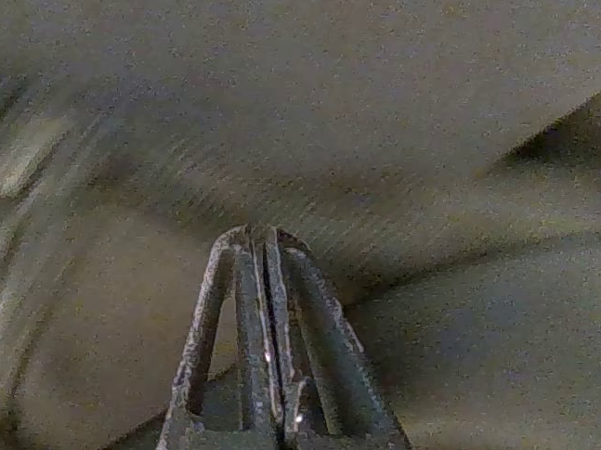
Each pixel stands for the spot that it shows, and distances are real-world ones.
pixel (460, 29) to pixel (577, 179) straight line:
4.3 centimetres
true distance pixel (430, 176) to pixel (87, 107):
9.4 centimetres
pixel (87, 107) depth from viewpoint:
16.3 centimetres
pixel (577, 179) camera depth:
14.5 centimetres
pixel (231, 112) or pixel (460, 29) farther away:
pixel (231, 112)
